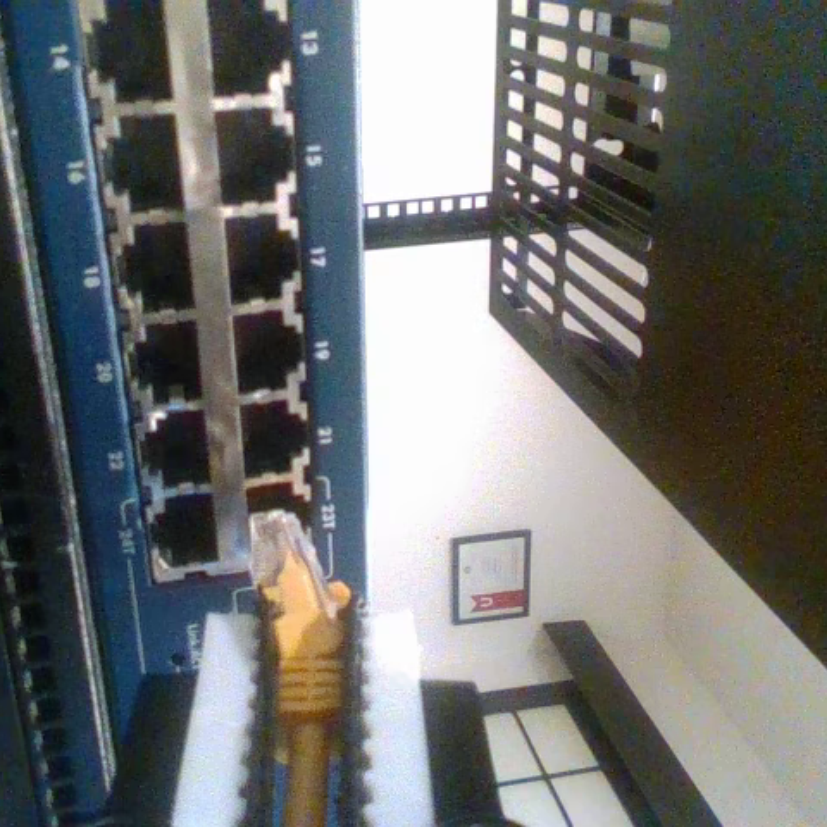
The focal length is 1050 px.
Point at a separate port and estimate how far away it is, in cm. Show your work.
Position in the image: (262, 257)
Edge pixels: (258, 218), (266, 299)
Size in the image = √((266 − 258)² + (299 − 218)²) = 81 px
True size ≈ 1.2 cm
Distance = focal length × true size / size in the image = 1050 × 1.2 / 81 = 15.6 cm
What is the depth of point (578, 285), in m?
0.484
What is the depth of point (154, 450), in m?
0.158
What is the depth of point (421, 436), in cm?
444.8
